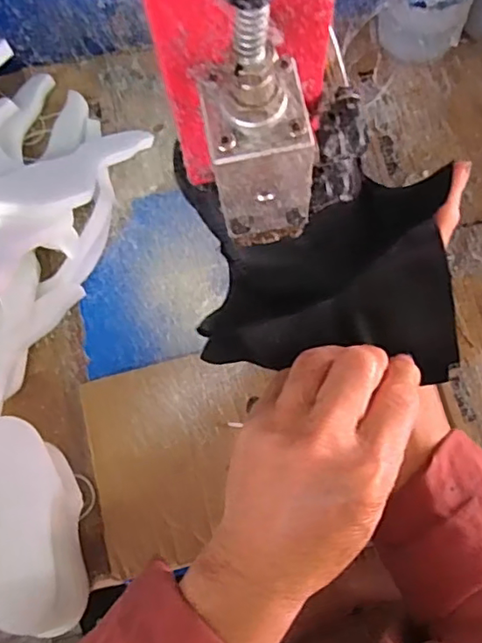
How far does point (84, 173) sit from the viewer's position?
0.51m

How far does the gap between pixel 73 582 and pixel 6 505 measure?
7.6 cm

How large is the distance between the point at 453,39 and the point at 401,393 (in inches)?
16.89

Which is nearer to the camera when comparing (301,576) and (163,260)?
(301,576)

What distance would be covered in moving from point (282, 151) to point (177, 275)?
32.4 cm

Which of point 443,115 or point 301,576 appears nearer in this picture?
point 301,576

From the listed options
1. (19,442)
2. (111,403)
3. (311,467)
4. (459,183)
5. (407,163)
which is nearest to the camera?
(311,467)

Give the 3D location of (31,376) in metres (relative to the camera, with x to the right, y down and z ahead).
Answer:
(-0.178, 0.047, 0.490)

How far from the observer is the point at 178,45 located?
0.18m

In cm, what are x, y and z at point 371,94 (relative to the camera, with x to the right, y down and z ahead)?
(12.8, -22.1, 55.5)

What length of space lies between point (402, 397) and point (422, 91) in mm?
398

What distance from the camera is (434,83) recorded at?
554 millimetres

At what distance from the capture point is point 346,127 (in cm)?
22.0

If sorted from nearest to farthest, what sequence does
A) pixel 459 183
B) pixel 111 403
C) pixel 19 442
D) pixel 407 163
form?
pixel 459 183, pixel 19 442, pixel 111 403, pixel 407 163

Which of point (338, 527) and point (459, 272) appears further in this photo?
point (459, 272)

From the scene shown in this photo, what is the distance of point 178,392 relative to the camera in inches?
18.67

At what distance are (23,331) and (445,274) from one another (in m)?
0.33

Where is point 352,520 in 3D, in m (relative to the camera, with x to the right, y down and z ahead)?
(0.049, 0.088, 0.245)

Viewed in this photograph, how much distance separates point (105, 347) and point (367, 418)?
0.961 feet

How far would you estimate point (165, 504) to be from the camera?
1.472 ft

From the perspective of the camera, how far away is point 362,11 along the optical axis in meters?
0.52

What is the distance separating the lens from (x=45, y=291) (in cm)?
47.9

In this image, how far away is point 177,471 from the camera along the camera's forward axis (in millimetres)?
456
